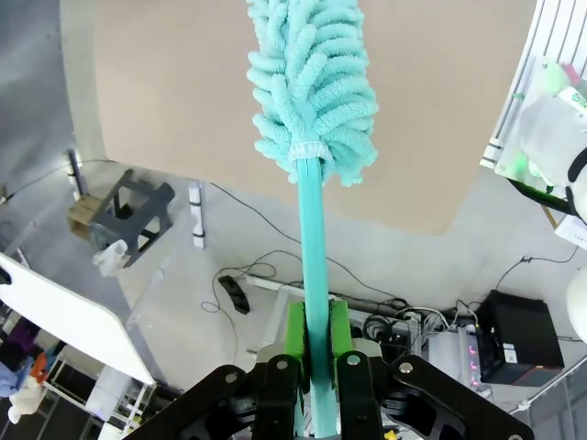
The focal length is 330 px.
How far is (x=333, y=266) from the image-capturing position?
1804 millimetres

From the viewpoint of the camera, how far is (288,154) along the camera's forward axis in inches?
5.27

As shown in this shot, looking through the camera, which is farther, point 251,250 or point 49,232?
point 49,232

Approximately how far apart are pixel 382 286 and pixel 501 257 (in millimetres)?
686

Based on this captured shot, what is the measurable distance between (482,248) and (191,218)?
5.234ft

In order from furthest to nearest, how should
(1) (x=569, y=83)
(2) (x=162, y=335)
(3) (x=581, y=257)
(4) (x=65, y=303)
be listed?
(2) (x=162, y=335) > (3) (x=581, y=257) > (4) (x=65, y=303) > (1) (x=569, y=83)

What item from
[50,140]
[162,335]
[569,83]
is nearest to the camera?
[569,83]

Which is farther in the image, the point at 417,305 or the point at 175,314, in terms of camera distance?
the point at 175,314

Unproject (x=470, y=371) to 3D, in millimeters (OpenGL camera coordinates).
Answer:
(944, -801, -1532)

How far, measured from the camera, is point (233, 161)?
0.500 metres

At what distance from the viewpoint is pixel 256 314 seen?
230.3cm

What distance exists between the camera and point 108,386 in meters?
4.490

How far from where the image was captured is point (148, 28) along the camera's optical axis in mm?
381

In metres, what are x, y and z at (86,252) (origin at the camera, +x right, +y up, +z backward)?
(-1.833, -0.238, -2.497)

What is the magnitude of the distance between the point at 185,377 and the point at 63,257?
2103 mm

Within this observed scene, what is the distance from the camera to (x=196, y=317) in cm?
258.3

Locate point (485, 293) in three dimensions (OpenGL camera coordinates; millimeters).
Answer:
(1090, -397, -1694)

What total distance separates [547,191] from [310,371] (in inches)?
25.25

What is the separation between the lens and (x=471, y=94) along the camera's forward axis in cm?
35.9

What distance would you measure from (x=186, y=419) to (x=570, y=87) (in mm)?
651

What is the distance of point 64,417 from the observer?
4.987 meters

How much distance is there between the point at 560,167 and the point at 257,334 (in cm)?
240.4

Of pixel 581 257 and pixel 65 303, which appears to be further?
pixel 581 257
